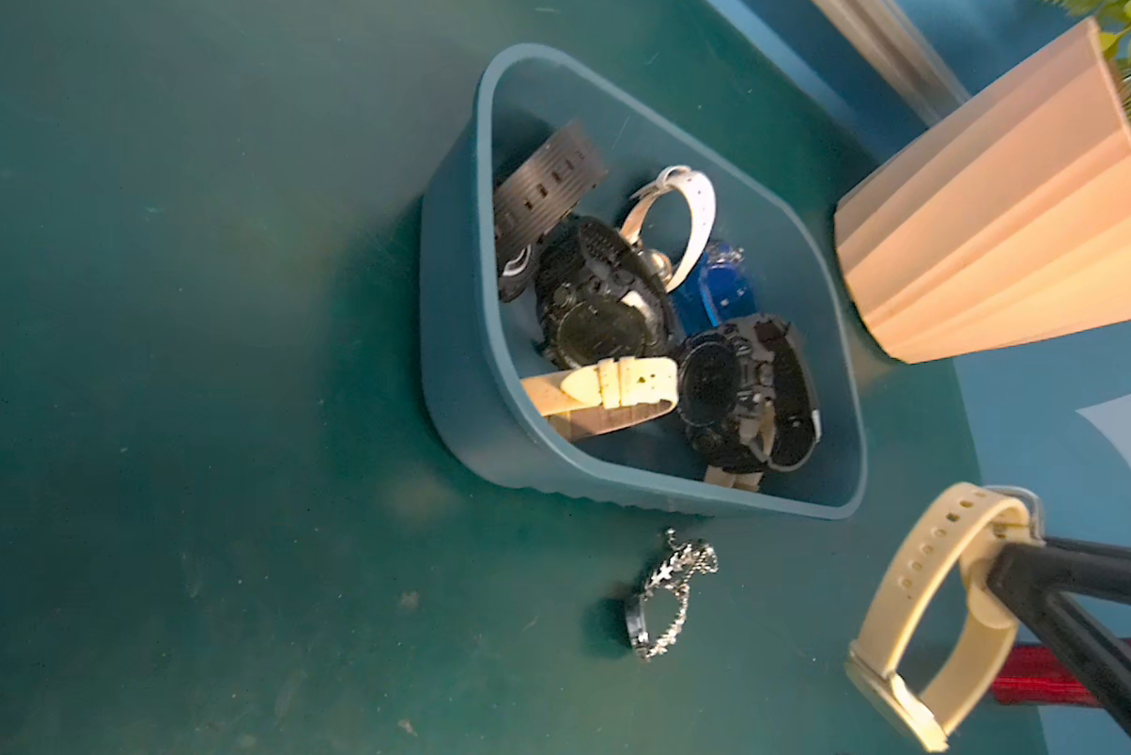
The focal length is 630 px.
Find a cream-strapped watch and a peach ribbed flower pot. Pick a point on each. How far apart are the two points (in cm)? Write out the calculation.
Cream-strapped watch: at (971, 522), depth ≈ 18.5 cm
Peach ribbed flower pot: at (1002, 236), depth ≈ 42.8 cm
Gap across the image ≈ 24.4 cm
Depth gap = 42.8 - 18.5 = 24.3 cm
Distance = √(gap across the image² + depth gap²) = √(24.4² + 24.3²) = 34.4 cm
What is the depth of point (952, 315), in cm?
47.8
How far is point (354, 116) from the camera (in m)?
0.259
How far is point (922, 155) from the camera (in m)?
0.466
